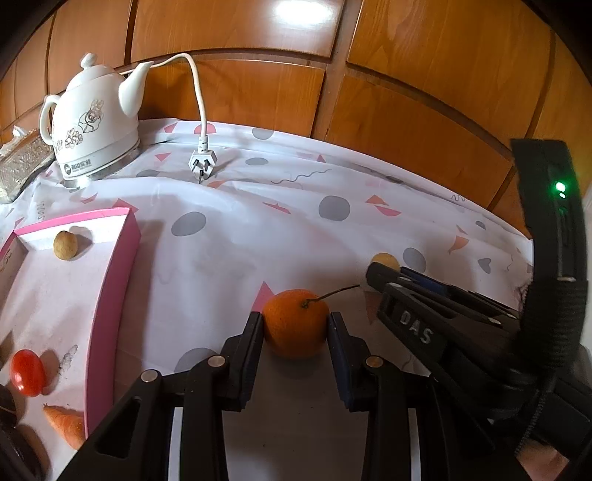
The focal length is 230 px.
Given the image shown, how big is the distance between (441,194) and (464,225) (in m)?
0.068

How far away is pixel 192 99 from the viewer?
0.917 feet

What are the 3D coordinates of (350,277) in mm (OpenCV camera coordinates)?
(46, 16, 177)

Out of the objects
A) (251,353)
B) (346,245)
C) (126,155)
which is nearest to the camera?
(251,353)

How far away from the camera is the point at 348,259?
0.621 feet

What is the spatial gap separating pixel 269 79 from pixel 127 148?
0.233m

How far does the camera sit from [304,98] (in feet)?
0.904

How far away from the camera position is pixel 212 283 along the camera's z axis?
14.4cm

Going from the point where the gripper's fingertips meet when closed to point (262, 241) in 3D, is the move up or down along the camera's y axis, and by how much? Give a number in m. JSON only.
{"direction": "up", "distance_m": 0.048}

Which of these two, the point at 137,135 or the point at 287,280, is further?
the point at 137,135

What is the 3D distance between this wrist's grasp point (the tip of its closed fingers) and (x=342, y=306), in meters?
0.045

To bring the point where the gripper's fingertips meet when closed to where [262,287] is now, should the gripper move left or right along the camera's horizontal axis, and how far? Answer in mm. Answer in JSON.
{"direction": "left", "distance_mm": 21}

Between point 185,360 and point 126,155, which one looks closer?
point 185,360

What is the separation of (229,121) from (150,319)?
1.061ft

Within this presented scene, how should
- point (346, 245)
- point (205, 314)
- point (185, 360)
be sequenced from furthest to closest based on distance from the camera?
1. point (346, 245)
2. point (205, 314)
3. point (185, 360)

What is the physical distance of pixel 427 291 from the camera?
96mm

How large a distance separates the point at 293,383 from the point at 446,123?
1.317 ft

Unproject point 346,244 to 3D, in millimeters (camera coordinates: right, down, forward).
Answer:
(48, -12, 200)

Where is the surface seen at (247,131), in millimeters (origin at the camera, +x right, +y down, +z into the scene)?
(-64, -178, 282)

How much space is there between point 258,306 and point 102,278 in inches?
4.72

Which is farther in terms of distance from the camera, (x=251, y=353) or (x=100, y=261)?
(x=100, y=261)

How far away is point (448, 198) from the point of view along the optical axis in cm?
31.6

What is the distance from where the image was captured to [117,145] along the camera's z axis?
0.709 ft

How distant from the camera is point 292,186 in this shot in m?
0.244

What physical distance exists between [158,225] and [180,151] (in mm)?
170

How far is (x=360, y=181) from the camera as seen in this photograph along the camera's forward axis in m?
0.286

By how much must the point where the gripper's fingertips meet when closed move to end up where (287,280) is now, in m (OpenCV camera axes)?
(-0.004, -0.019, 0.032)
